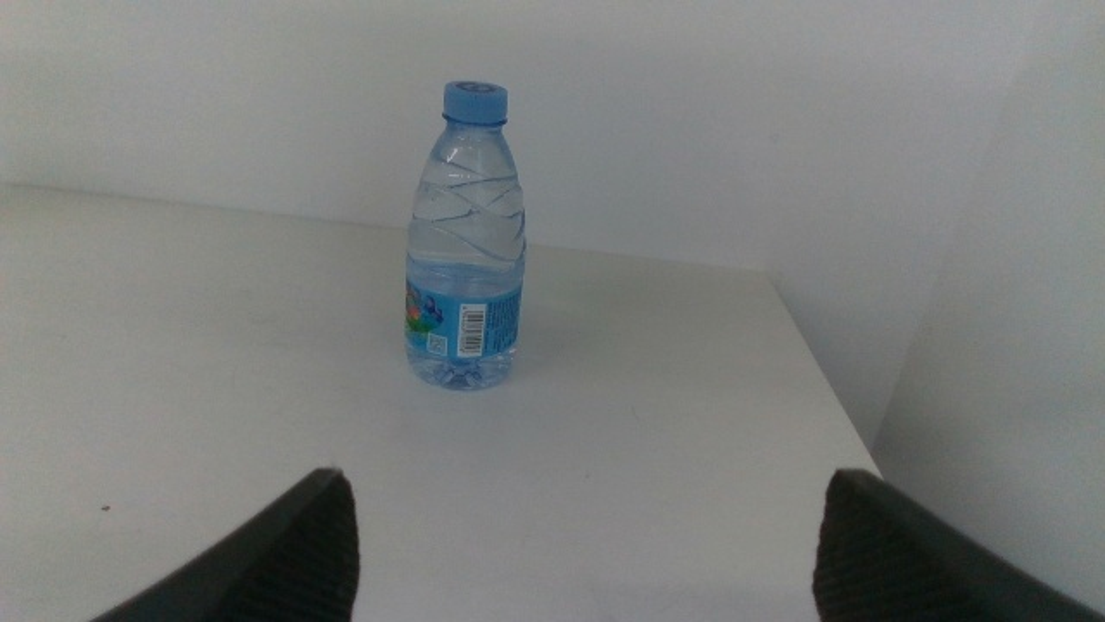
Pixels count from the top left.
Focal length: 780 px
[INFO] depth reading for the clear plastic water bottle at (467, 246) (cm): 41.8
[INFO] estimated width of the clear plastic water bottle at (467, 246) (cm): 6.4
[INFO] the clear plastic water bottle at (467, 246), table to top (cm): 16.4
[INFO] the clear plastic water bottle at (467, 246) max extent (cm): 17.1
